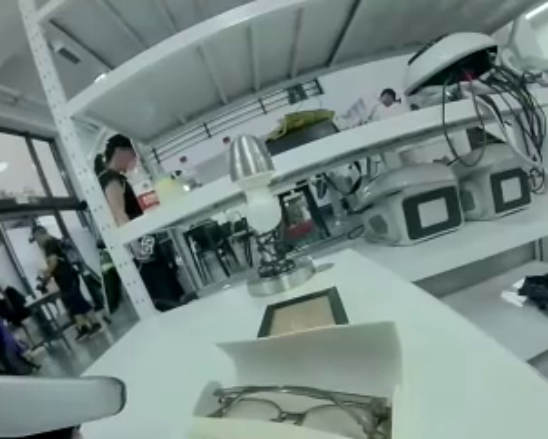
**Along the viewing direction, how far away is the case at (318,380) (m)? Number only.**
0.197

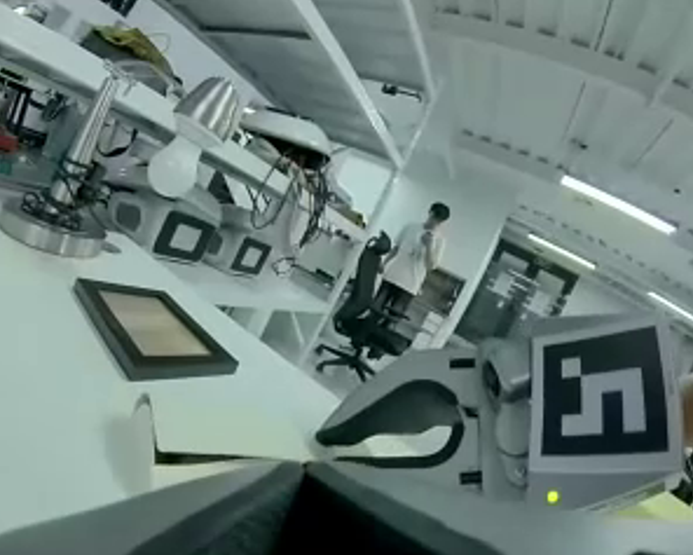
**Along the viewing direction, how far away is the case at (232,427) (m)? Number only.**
0.205

